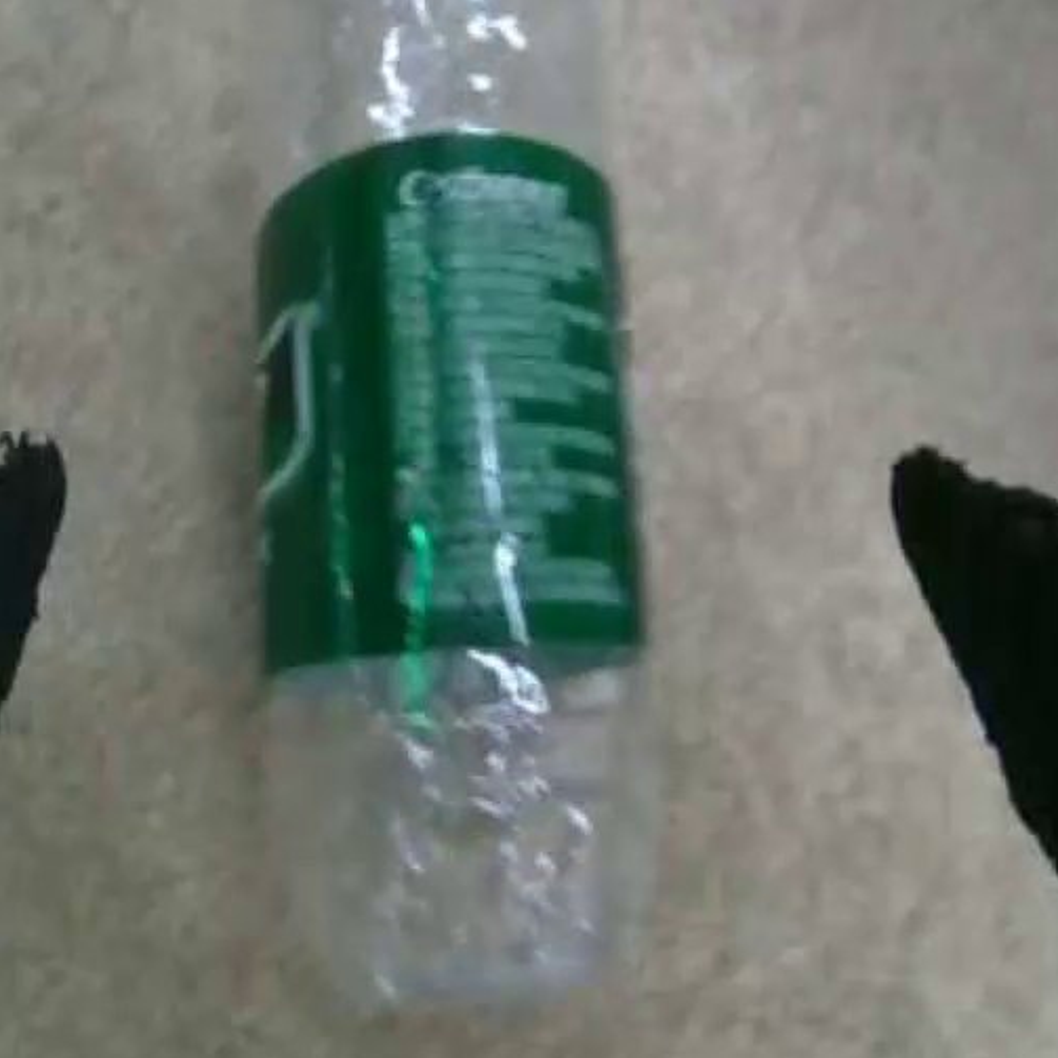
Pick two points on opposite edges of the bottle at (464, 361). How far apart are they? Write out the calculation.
Real size ≈ 5.2 cm
Endpoints: (259, 368), (623, 357)
Apparent size = √((623 - 259)² + (368 - 357)²) = 364 px
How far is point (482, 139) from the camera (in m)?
0.14
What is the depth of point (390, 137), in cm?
14.3
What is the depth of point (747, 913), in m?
0.21
